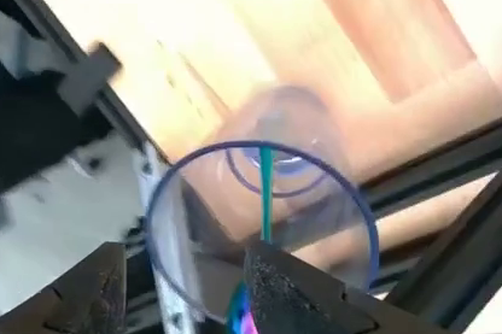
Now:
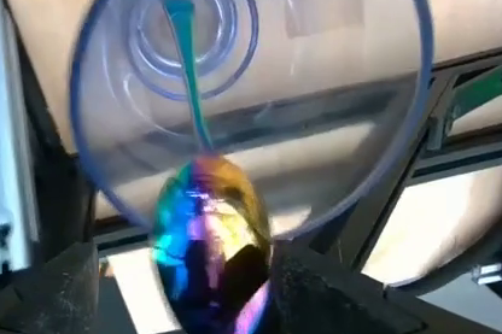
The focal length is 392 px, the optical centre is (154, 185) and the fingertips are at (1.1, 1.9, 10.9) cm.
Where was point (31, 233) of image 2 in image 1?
[196, 316]
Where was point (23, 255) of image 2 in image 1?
[190, 333]
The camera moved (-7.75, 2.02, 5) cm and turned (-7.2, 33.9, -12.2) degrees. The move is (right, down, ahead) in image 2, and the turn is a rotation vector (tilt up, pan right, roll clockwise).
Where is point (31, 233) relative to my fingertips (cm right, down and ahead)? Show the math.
Same point in image 1: (196, 316)
Lens distortion: small
With the camera's turn undone = (196, 316) rotated by (7.2, -33.9, 12.2) degrees = (-76, 256)
Parallax in x = -76 − 31 = -107 px
Pixels from centre = -76 − 154 = -230 px
Depth = (focal length × move right − pixels from centre × move ahead) / parallax = (392 × (-7.75) − (-230) × 5) / (-107) = (-3038 − (-1150)) / (-107) = -1888 / (-107) = 17.6 cm
Right of the camera = (x − centre x) × depth / focal length = (31 − 154) × 17.6 / 392 = -5.5 cm
Down from the camera = (y − centre y) × depth / focal length = (233 − 185) × 17.6 / 392 = 2.2 cm
From the fingertips = (right, down, depth) − fingertips = (-5.5, 2.2, 17.6) − (1.1, 1.9, 10.9) = (-6.6, 0.3, 6.7) cm
Would closing now pinch that exact spot? no
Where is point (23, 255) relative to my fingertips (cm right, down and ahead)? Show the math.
Same point in image 1: (190, 333)
Lens distortion: small
With the camera's turn undone = (190, 333) rotated by (7.2, -33.9, 12.2) degrees = (-88, 274)
Parallax in x = -88 − 23 = -111 px
Pixels from centre = -88 − 154 = -242 px
Depth = (focal length × move right − pixels from centre × move ahead) / parallax = (392 × (-7.75) − (-242) × 5) / (-111) = (-3038 − (-1210)) / (-111) = -1828 / (-111) = 16.5 cm
Right of the camera = (x − centre x) × depth / focal length = (23 − 154) × 16.5 / 392 = -5.5 cm
Down from the camera = (y − centre y) × depth / focal length = (255 − 185) × 16.5 / 392 = 2.9 cm
From the fingertips = (right, down, depth) − fingertips = (-5.5, 2.9, 16.5) − (1.1, 1.9, 10.9) = (-6.6, 1.0, 5.6) cm
Would closing now pinch that exact spot? no
